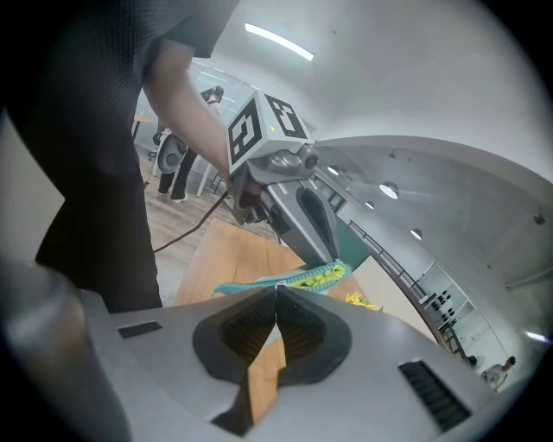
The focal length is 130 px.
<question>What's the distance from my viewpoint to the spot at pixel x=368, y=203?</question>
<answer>4.848 m.</answer>
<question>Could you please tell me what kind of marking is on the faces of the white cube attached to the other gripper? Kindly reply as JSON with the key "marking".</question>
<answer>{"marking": "black and white square fiducial marker"}</answer>
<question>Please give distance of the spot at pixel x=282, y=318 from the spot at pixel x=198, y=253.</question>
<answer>0.377 m.</answer>
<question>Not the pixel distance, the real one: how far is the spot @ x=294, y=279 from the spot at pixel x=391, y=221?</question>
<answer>6.274 m.</answer>
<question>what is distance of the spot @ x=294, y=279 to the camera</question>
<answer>0.105 m.</answer>
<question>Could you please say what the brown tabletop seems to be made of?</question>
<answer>The tabletop seems to be made of wood.</answer>
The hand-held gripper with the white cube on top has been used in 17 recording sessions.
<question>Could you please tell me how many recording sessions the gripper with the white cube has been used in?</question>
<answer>It has been used in 17 recording sessions.</answer>
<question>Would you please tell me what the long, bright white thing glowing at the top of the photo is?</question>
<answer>It is a ceiling light.</answer>
